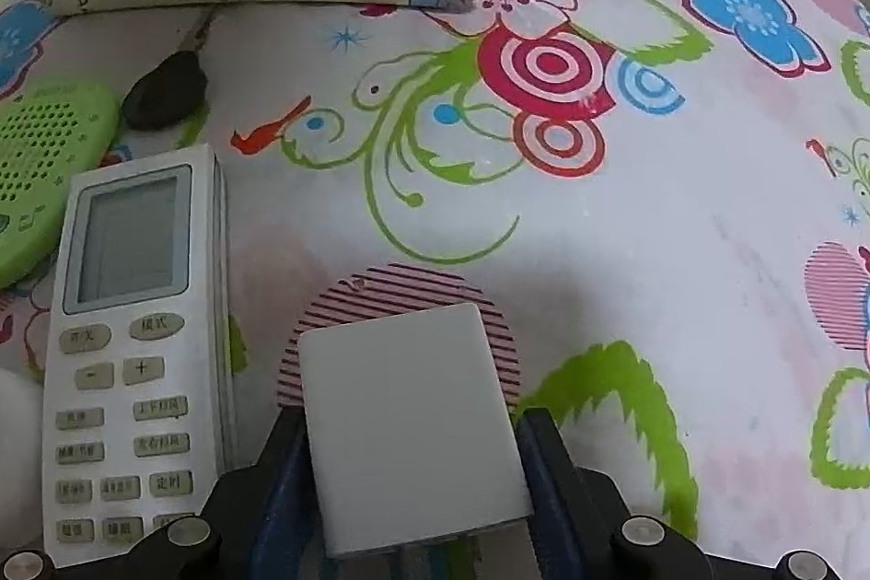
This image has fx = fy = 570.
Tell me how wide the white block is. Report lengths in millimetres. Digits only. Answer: 38
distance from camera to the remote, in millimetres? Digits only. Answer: 115
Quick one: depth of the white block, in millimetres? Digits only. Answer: 103
